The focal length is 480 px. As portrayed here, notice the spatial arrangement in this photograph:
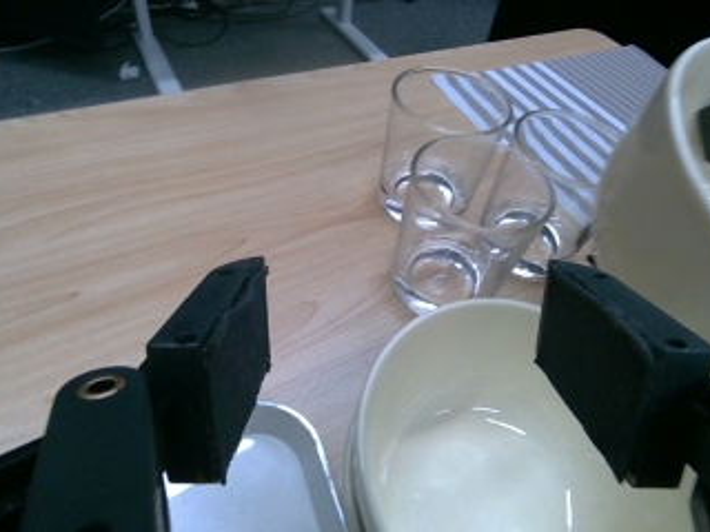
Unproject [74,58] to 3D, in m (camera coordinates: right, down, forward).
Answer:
(-0.889, -0.657, 1.521)

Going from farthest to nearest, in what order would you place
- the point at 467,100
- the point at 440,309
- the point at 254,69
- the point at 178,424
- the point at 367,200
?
1. the point at 254,69
2. the point at 467,100
3. the point at 367,200
4. the point at 440,309
5. the point at 178,424

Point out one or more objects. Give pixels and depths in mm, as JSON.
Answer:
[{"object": "silver tray", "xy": [269, 484], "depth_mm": 208}]

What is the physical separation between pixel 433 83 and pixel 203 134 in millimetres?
224

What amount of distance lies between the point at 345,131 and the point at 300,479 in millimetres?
273

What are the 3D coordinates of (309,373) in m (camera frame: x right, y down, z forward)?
(-0.024, 0.056, 0.252)

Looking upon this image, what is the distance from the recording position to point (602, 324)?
3.06 inches

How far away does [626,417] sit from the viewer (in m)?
0.072

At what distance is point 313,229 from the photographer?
319mm

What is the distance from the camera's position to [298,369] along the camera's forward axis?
0.253m

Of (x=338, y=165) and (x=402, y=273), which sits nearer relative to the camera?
(x=402, y=273)

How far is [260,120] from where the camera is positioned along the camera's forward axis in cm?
38.8

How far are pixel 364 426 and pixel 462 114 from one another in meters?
0.353

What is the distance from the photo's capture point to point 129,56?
1.551m

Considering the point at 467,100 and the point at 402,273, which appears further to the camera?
the point at 467,100

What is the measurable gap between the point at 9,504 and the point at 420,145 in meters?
0.254

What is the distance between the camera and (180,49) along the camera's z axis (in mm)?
1639

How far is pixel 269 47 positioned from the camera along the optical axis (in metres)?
1.728
